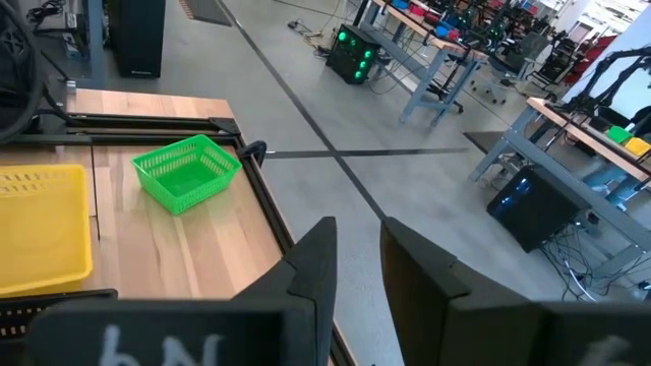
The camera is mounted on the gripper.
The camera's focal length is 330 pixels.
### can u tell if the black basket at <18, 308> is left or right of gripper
Left.

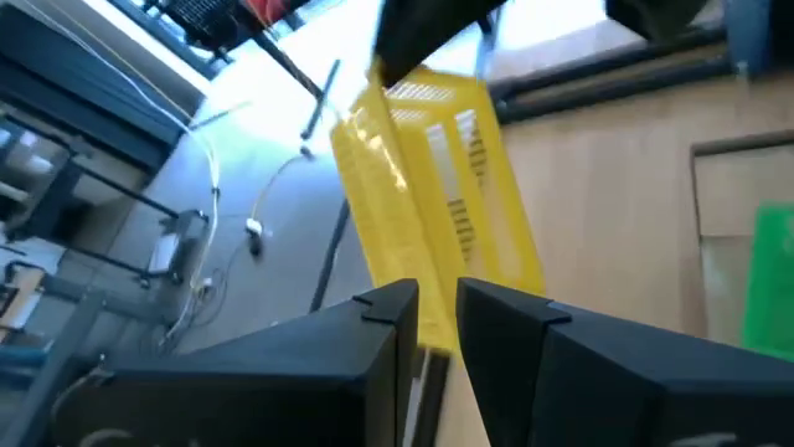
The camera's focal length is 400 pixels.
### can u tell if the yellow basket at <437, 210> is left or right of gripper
Right.

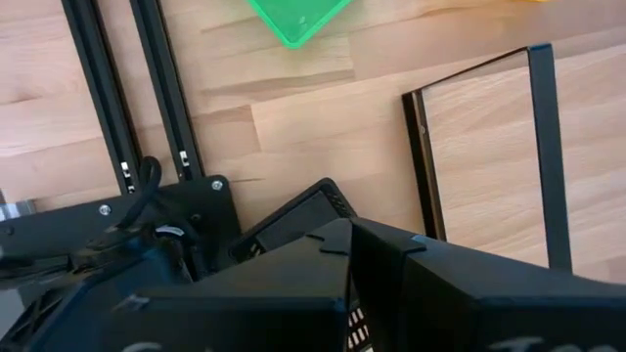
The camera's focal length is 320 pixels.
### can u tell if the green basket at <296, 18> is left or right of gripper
Left.

